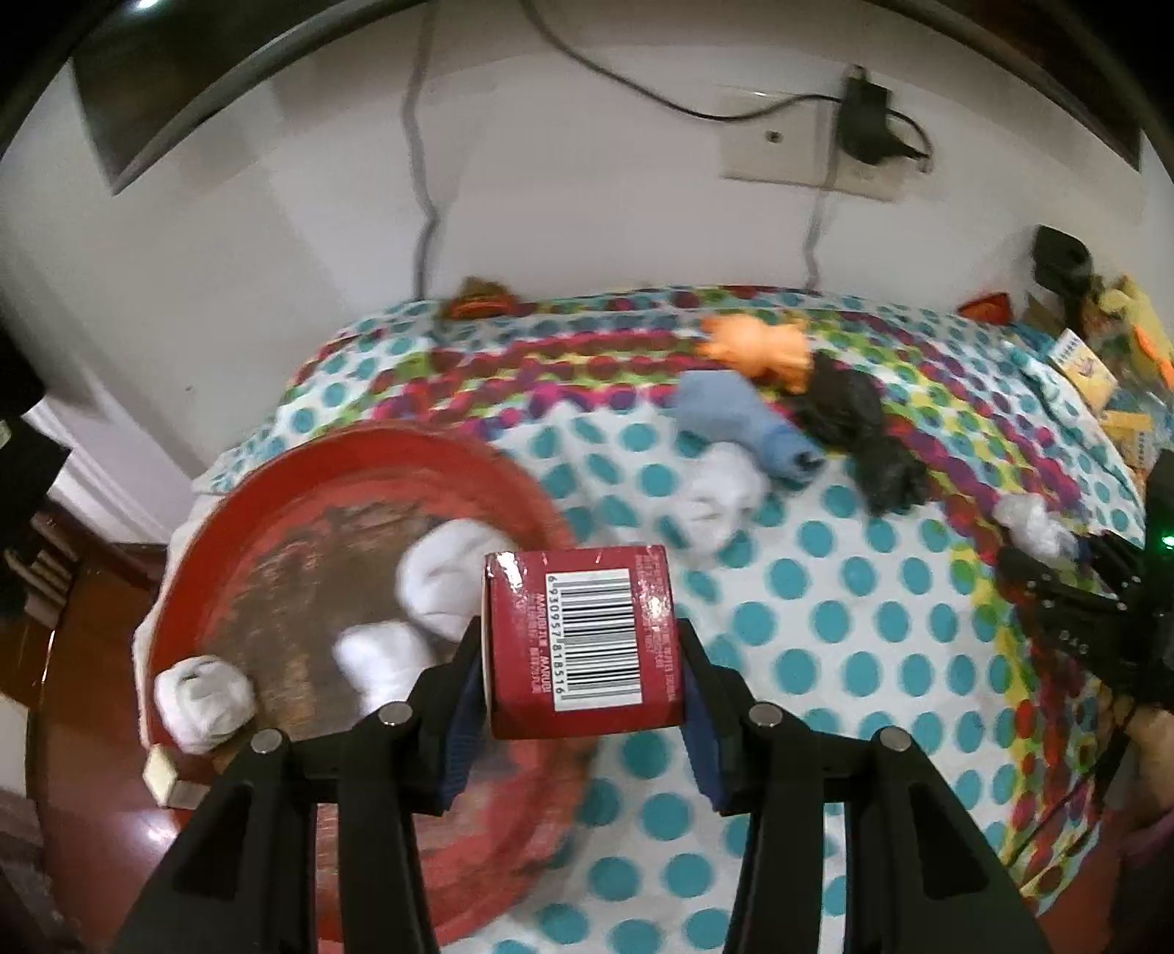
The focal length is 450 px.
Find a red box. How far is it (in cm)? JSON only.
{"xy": [580, 627], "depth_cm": 9.9}
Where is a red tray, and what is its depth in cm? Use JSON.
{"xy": [295, 558], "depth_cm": 27.3}
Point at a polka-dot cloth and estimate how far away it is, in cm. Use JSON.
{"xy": [858, 621], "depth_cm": 20.4}
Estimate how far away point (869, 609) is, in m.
0.21
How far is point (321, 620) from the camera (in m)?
0.24
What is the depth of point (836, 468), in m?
0.26
